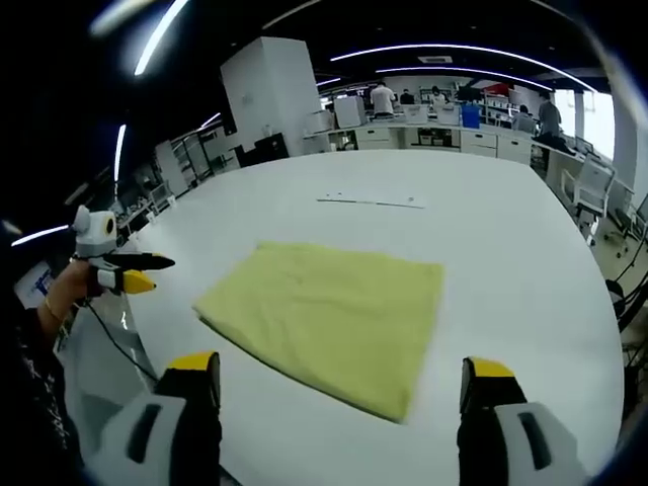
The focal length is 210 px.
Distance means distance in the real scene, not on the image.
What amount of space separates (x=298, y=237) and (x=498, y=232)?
1.358ft

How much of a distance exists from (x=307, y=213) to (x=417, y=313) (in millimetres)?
381

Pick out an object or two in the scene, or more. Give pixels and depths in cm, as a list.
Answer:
- garment (329, 319): 26.9 cm
- strip (371, 201): 50.6 cm

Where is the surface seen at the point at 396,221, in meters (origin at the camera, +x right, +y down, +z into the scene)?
(0.123, -0.079, 0.420)

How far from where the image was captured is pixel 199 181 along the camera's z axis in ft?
16.181

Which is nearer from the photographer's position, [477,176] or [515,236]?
[515,236]

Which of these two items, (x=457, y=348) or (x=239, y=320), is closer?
(x=457, y=348)

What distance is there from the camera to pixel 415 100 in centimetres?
456.4

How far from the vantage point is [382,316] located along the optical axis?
0.839 feet

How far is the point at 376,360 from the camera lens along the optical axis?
0.694ft

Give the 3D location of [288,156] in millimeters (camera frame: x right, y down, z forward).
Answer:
(-651, -1403, 2602)

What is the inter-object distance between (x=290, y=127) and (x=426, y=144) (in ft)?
9.956

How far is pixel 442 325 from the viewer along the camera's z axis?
22.4cm

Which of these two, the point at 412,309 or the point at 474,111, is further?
the point at 474,111

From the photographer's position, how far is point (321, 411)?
6.99 inches

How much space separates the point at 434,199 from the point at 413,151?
0.552 m

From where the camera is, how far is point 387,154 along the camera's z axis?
864 mm

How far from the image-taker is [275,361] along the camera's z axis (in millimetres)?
233
